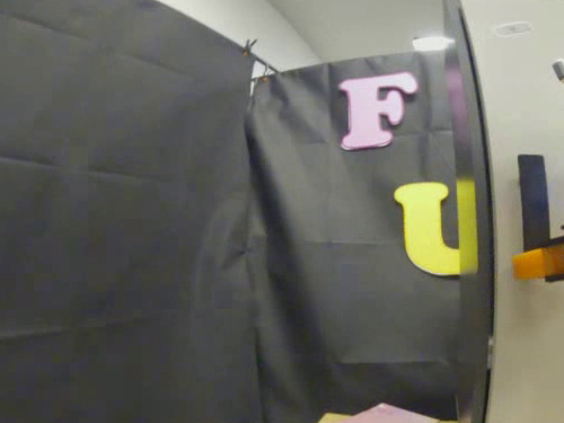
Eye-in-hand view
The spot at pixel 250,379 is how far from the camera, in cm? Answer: 104.4 cm
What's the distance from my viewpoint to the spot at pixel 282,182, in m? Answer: 1.242 m
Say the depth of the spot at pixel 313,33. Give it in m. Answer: 2.878 m
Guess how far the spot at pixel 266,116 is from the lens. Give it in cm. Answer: 136.8 cm
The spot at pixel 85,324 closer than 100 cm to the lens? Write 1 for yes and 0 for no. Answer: 1
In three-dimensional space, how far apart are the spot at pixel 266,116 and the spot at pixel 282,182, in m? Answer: 0.336 m
